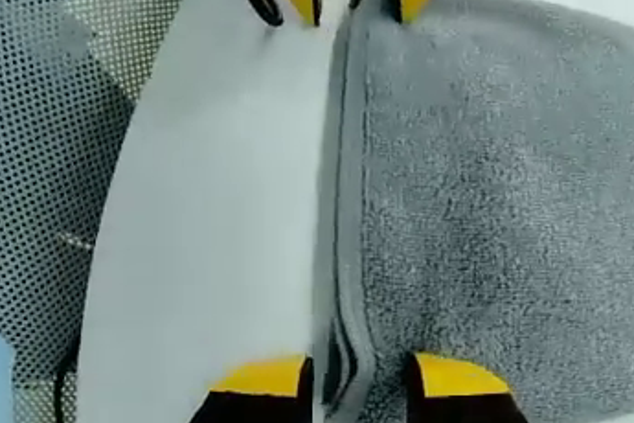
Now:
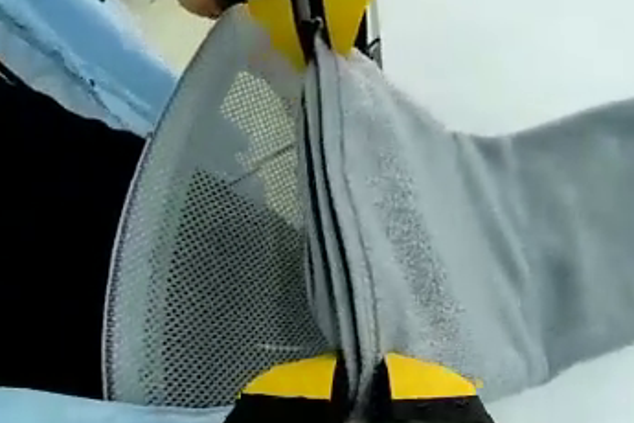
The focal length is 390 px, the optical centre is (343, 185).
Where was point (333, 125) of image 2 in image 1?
moved
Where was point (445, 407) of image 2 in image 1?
on the gripper
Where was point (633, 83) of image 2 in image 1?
out of view
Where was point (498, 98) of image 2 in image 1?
out of view
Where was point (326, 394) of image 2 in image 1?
on the gripper
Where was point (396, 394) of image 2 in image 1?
on the gripper
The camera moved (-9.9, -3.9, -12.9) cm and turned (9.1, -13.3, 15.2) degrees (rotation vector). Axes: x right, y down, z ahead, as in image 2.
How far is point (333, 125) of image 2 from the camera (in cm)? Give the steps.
In image 1: it moved, so can't triangulate
Depth ~ 15.5 cm
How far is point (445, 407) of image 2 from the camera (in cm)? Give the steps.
In image 1: it moves with the camera, so can't triangulate
Depth ~ 7.7 cm
